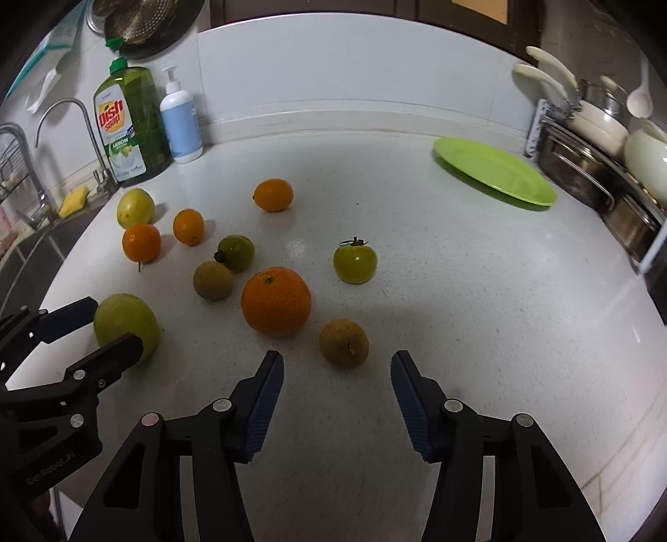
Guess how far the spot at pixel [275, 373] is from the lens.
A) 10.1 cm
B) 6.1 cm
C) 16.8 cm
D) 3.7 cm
A
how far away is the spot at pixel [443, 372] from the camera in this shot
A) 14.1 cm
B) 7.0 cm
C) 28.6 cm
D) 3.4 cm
A
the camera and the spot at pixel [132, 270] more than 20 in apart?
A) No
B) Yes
A
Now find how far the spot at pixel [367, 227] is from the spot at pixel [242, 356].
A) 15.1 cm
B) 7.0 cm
A
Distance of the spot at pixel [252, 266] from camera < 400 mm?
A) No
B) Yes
B
